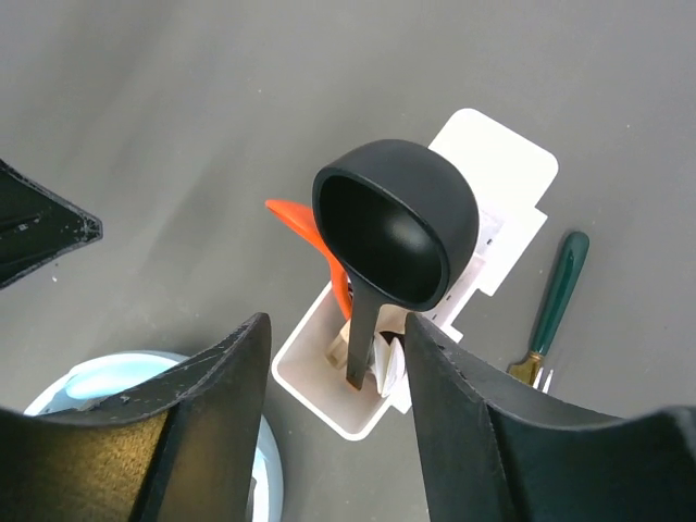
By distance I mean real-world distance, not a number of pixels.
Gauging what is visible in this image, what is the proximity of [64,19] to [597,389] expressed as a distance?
52.0 centimetres

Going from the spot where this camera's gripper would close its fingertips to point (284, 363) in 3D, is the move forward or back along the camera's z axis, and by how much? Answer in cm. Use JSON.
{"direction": "forward", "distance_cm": 3.7}

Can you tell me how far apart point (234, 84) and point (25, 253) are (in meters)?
0.20

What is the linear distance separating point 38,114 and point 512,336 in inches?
16.85

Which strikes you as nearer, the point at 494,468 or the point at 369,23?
the point at 494,468

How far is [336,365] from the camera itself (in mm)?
197

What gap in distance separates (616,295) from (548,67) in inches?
6.34

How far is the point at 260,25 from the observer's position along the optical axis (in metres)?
0.34

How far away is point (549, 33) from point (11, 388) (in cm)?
48.6

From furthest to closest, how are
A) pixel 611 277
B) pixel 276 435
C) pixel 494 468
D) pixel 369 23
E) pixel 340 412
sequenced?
pixel 369 23 > pixel 276 435 > pixel 611 277 > pixel 340 412 > pixel 494 468

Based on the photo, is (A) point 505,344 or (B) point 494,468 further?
(A) point 505,344

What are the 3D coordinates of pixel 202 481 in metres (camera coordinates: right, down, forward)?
(-0.027, 0.040, 0.078)

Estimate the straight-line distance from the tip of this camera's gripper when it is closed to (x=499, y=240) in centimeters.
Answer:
8.1

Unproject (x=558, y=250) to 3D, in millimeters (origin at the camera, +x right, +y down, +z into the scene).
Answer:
(137, -9, 275)

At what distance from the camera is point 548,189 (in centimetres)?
28.1

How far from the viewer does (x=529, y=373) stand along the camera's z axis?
10.40 inches

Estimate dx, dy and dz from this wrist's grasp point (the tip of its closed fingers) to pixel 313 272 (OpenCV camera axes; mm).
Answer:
(-20, -15, 154)

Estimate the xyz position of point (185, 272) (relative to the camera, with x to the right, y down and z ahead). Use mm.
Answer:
(-123, 6, 321)

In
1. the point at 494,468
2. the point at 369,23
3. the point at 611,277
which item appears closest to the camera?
the point at 494,468

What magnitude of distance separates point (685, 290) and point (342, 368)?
220 millimetres

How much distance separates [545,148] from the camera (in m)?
0.28

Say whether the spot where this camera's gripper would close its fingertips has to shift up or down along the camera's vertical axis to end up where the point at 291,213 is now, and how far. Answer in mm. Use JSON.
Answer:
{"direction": "up", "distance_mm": 38}

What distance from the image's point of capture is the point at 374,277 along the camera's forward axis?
5.01 inches

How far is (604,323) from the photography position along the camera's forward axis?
0.26 metres

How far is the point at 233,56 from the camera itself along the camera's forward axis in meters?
0.34

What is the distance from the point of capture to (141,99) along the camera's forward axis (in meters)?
0.35

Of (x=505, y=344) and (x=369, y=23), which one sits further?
(x=369, y=23)
